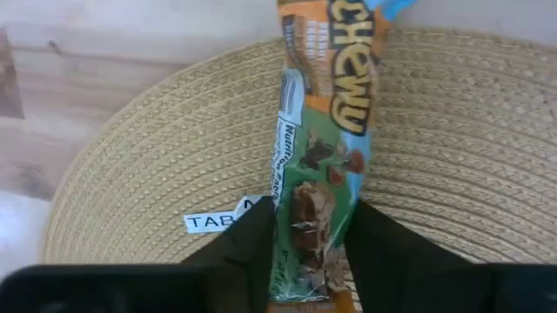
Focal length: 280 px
Point to the granola bar.
Answer:
(323, 156)
How far back from the lens is pixel (226, 174)? A rough figure will do. Say it as you would aloud.
Answer:
twelve centimetres
What depth would a depth sensor at the camera report for the white label? A rough figure will do. Say it as you would aloud.
Answer:
twelve centimetres
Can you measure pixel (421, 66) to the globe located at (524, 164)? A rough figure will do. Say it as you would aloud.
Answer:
not in the image
As seen in the photo, which lies farther from the camera: pixel (510, 296) or pixel (494, 220)?
Answer:
pixel (494, 220)
